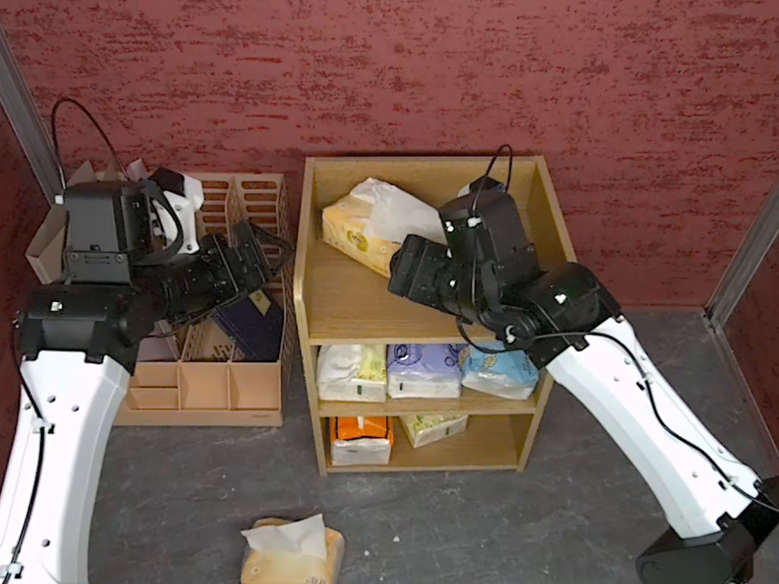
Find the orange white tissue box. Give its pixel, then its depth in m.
(358, 441), 0.943 m
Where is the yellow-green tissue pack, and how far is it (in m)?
(346, 371), 0.839 m
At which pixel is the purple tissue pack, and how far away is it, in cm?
(416, 371), 85.4 cm
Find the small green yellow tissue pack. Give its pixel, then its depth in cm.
(442, 426), 98.9 cm
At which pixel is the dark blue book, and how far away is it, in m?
(255, 335), 1.085 m
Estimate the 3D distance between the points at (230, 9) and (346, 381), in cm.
51.9
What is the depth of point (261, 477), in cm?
99.9
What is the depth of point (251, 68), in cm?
90.8
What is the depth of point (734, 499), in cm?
48.6
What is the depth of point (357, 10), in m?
0.843
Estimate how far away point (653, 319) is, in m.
1.229
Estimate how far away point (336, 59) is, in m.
0.895
